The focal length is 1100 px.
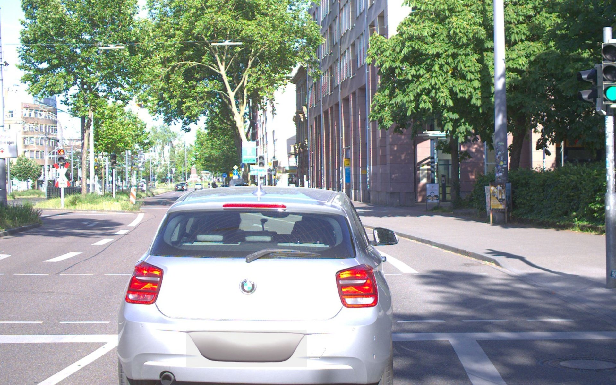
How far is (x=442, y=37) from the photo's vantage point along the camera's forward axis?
35.8 meters

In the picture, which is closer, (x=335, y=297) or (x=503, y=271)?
(x=335, y=297)

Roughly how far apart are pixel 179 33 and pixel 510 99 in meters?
48.9

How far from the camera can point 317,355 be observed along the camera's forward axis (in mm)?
6317

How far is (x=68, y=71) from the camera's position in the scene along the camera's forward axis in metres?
59.7

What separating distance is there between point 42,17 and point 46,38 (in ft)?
6.70

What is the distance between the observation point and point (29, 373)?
27.4 ft

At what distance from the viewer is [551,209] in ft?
104

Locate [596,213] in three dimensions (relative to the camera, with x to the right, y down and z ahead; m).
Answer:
(7.33, 0.62, 27.71)

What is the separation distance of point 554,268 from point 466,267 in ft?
5.14

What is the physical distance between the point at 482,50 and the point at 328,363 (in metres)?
30.1

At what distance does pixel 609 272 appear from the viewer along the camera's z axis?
1731 cm

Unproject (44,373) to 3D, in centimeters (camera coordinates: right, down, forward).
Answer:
(-203, 142, 852)

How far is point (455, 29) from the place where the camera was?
35.6 meters

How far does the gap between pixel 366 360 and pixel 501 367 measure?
9.22 ft

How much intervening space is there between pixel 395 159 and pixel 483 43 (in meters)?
26.6

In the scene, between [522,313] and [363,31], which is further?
[363,31]

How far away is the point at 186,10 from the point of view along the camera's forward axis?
79.3 metres

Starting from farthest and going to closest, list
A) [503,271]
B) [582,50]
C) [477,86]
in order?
[477,86]
[582,50]
[503,271]

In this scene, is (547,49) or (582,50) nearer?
(582,50)

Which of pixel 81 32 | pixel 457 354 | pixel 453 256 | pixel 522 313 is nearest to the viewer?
pixel 457 354

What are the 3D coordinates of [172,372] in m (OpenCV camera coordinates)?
(-0.77, 1.06, 6.38)

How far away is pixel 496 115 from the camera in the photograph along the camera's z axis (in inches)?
1595
